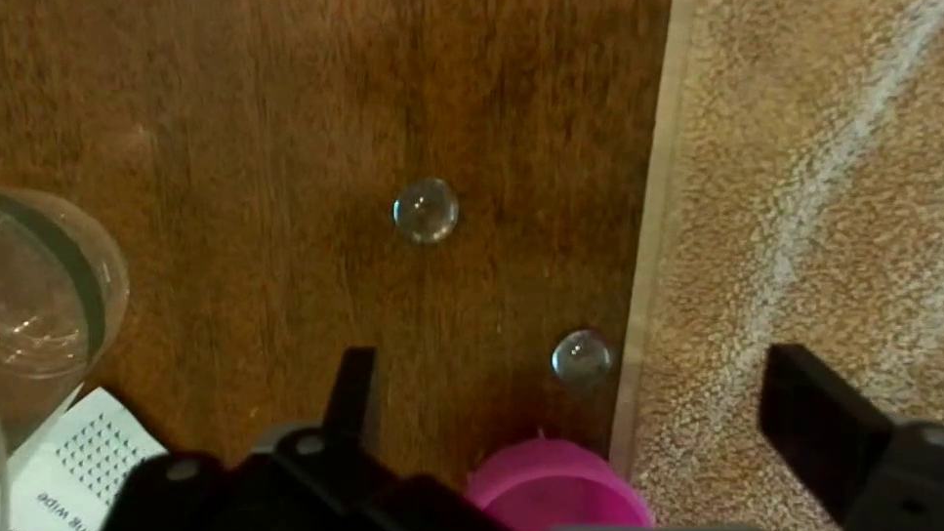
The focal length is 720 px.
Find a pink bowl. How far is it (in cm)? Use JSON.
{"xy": [546, 462], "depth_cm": 20.6}
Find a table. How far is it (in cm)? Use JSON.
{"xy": [249, 95], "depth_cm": 20.3}
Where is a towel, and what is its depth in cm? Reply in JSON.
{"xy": [785, 163], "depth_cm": 20.8}
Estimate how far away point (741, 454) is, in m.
0.234
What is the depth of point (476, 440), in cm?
23.4
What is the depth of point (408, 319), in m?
0.222
